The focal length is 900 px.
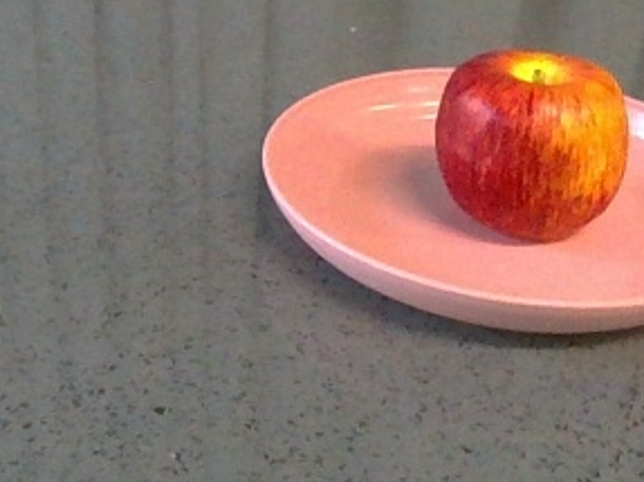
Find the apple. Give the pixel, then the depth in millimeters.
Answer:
(532, 140), 316 millimeters

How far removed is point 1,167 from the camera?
1.303ft

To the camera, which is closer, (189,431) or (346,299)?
(189,431)

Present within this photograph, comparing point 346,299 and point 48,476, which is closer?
point 48,476

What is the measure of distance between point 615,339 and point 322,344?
0.326 ft

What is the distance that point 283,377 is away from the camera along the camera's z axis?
0.284 m

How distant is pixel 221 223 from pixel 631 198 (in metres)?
0.169

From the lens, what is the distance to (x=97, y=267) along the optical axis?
0.331m

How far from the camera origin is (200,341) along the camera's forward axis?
29.7cm

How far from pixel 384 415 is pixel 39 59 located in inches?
13.70

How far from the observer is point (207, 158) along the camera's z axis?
415 millimetres

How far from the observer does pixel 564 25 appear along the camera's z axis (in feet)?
2.005

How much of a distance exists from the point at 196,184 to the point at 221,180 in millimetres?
12

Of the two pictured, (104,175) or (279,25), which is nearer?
(104,175)

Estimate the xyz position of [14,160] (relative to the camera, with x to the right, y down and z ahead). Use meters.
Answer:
(-0.143, -0.038, 0.404)

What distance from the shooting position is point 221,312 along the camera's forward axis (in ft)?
1.022

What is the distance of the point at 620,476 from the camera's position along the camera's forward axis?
25.7 centimetres

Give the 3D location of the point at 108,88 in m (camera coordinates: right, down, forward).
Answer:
(-0.117, -0.084, 0.481)
